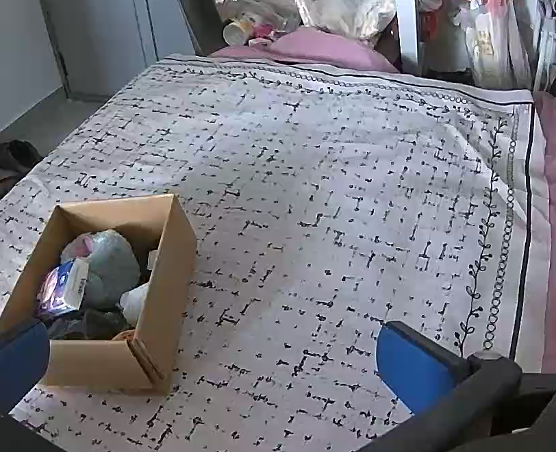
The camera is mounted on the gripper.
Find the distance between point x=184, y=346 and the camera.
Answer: 50.7 cm
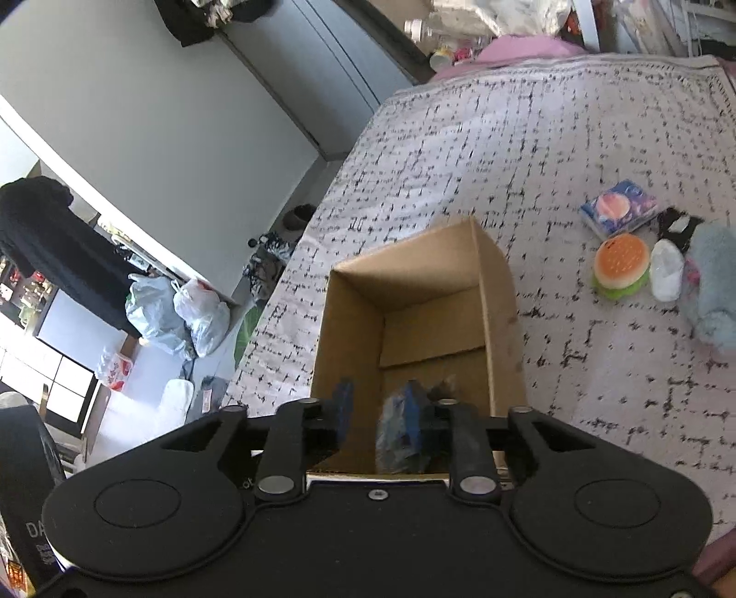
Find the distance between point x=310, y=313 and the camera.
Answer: 47.0 cm
